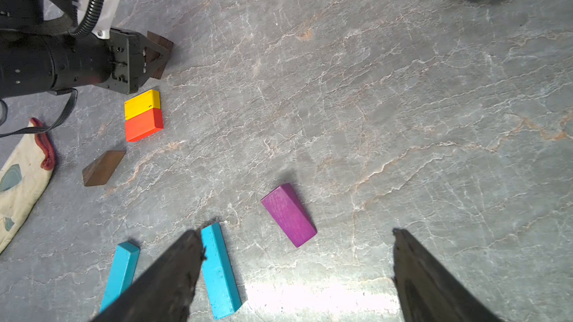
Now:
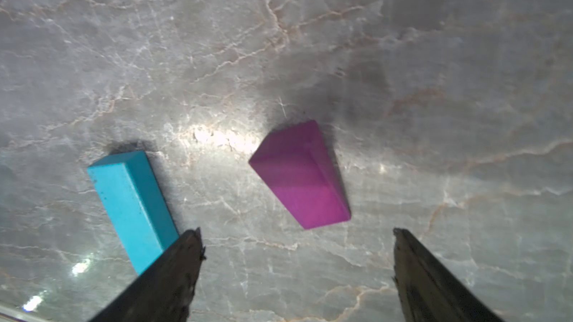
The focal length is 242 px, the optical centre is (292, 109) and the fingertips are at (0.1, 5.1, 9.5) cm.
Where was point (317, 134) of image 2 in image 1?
[289, 186]
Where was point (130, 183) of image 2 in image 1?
[215, 248]
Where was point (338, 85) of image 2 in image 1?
[295, 165]
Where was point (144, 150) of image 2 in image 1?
[218, 221]
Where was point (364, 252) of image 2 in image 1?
[330, 256]
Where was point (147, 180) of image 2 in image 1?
[220, 241]
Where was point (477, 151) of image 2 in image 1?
[356, 178]
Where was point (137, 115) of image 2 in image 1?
[217, 203]
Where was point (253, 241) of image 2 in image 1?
[273, 267]
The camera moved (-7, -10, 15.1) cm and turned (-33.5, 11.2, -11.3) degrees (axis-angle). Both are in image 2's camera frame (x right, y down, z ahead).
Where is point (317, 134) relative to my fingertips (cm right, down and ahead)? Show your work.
In image 1: (289, 186)
Lens distortion: small, but non-square pixels can throw off triangulation
Depth by eye ≈ 11.7 cm
Right of the camera = (x - centre x) × depth / focal length = (317 - 292) × 11.7 / 242 = 1.2 cm
Down from the camera = (y - centre y) × depth / focal length = (134 - 109) × 11.7 / 242 = 1.2 cm
From the fingertips = (right, down, depth) - fingertips = (1.2, 1.2, 11.7) - (0.1, 5.1, 9.5) = (1.1, -3.9, 2.2) cm
Between the fingers? no
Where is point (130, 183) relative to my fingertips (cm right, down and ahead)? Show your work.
In image 1: (215, 248)
Lens distortion: small, but non-square pixels can throw off triangulation
Depth by eye ≈ 13.8 cm
Right of the camera ≈ -9.2 cm
Down from the camera ≈ 4.0 cm
From the fingertips = (right, down, depth) - fingertips = (-9.2, 4.0, 13.8) - (0.1, 5.1, 9.5) = (-9.3, -1.1, 4.3) cm
Between the fingers? no
